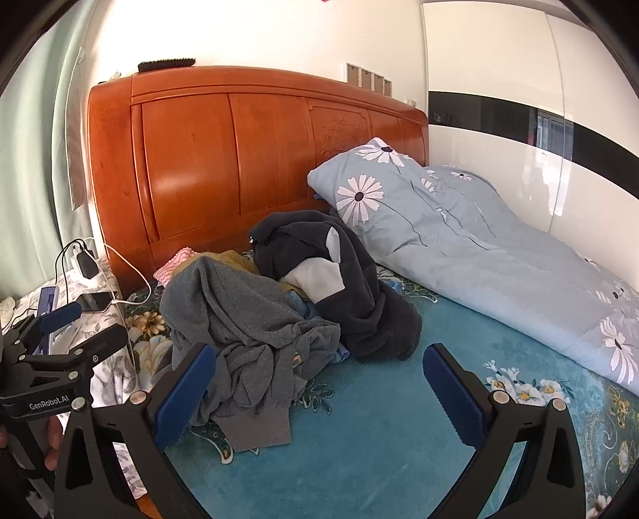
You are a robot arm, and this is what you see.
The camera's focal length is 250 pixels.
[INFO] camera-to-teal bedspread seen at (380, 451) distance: 266 mm.
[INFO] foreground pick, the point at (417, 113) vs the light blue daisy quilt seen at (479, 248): The light blue daisy quilt seen at (479, 248).
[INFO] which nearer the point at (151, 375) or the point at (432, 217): The point at (151, 375).
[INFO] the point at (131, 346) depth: 380 mm.
